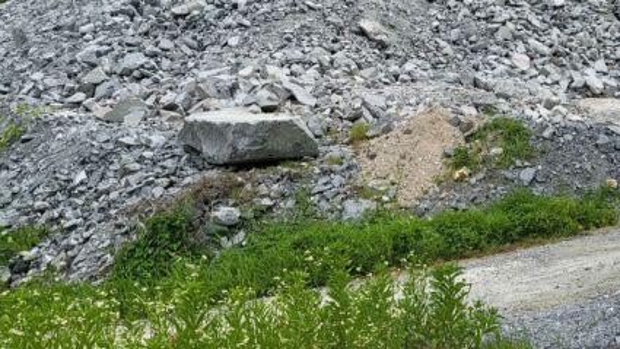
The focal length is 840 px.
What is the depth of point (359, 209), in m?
9.609
